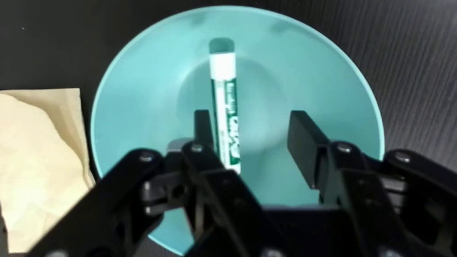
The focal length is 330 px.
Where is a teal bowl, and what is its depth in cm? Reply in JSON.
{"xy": [297, 73], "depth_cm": 24.1}
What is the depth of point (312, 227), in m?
0.09
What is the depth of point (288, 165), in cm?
26.0
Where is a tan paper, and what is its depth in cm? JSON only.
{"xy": [29, 119], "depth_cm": 31.3}
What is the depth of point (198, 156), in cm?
12.1
